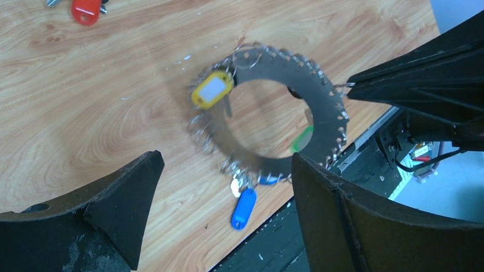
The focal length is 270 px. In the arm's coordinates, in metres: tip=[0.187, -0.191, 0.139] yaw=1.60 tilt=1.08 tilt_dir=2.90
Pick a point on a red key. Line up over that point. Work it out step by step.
Red key: pixel (85, 4)
Spot straight below the gripper: (161, 157)
Error right in the image ≈ -0.078 m
Error up in the image ≈ 0.132 m
Image right, in the arm's axes = (cos(yaw), sin(yaw)) = (cos(1.60), sin(1.60)) = (-0.029, 1.000)
Image up, in the arm's axes = (-sin(yaw), cos(yaw)) = (-1.000, -0.029)
Move = error right × image right + error up × image up = -0.078 × (-0.029, 1.000) + 0.132 × (-1.000, -0.029) = (-0.130, -0.082) m
New position = tip + move = (0.187, -0.191) + (-0.130, -0.082) = (0.057, -0.273) m
Distance to move = √((-0.130)² + (-0.082)²) = 0.154 m
Already lined up (within 0.02 m)? 0.154 ≥ 0.02, so no
